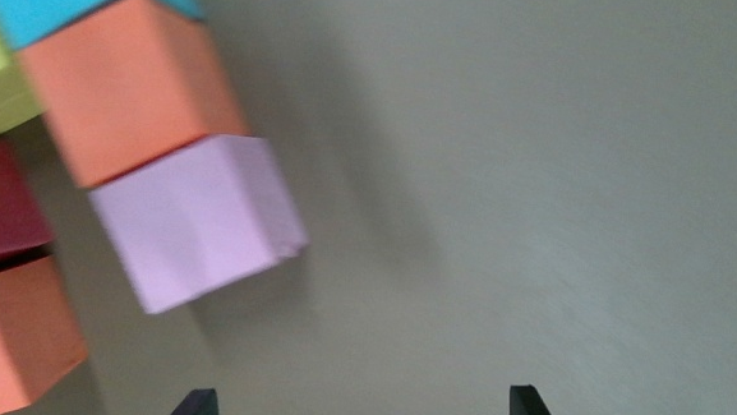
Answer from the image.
Question: Suppose wrapping paper unrolled sideways across the frame reached the yellow block @ (13, 105) first and the orange block @ (132, 83) second. Which edge, left or right, did it start at?
Answer: left

Question: From the camera's angle, does the yellow block @ (13, 105) head right if it's pushed away from the pink block @ (199, 220)?
Answer: no

Question: If detections are sorted by top-left-origin y in descending order, which comes first, the yellow block @ (13, 105) or the pink block @ (199, 220)?
Answer: the pink block

